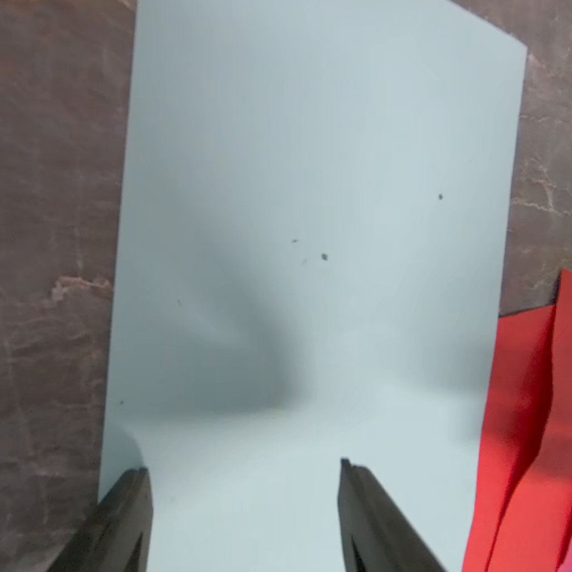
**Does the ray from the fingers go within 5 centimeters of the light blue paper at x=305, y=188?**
no

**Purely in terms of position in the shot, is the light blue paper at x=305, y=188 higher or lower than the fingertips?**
higher

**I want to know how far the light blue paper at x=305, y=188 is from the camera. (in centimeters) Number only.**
11.1

